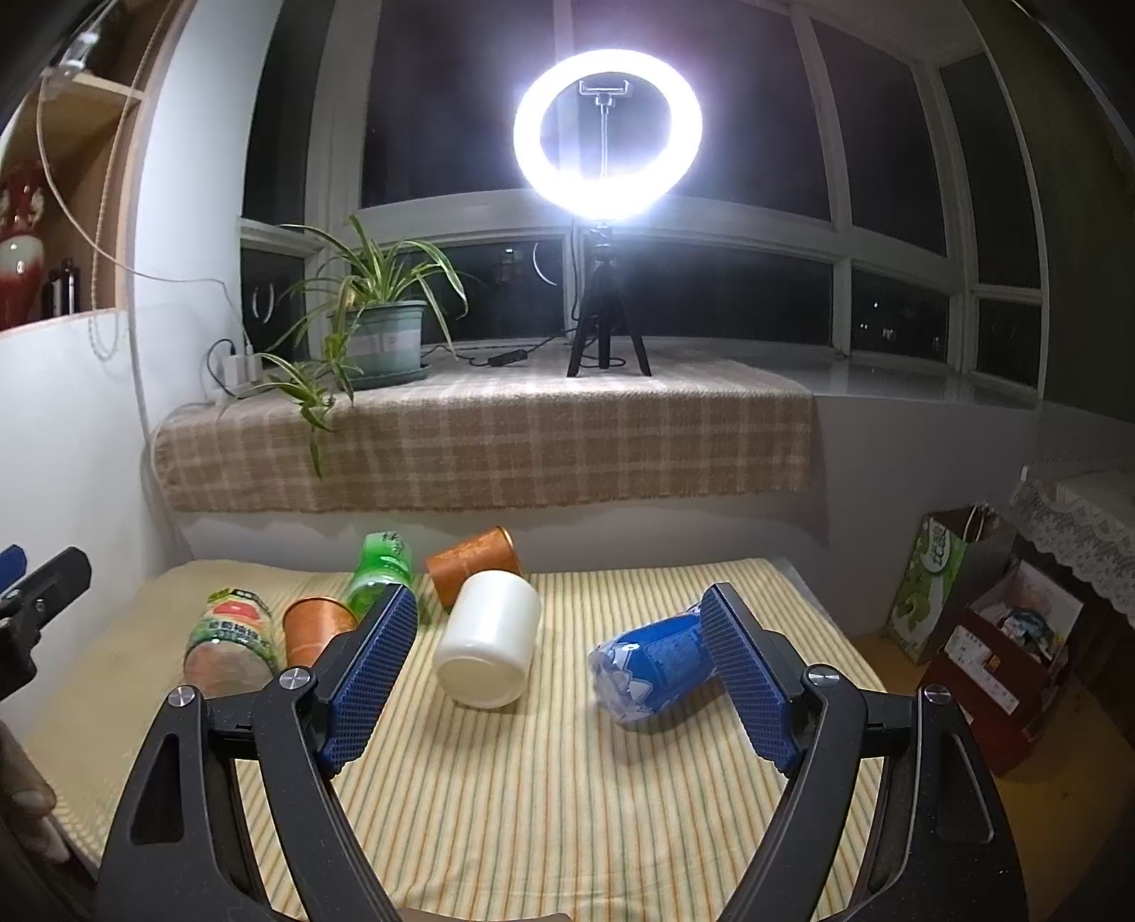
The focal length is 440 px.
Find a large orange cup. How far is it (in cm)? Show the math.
Position in the image: (486, 552)
Edge pixels: (434, 584), (514, 548)
Apparent span = sqrt((514 - 434)**2 + (584 - 548)**2) = 88 px
Physical span ~ 8.5 cm
Depth = focal length * physical span / apparent span = 440 * 8.5 / 88 = 42.5 cm
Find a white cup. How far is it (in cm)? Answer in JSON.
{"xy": [482, 657], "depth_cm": 27.3}
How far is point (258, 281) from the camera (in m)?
0.764
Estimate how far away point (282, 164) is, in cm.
81.1
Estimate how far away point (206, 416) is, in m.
0.474
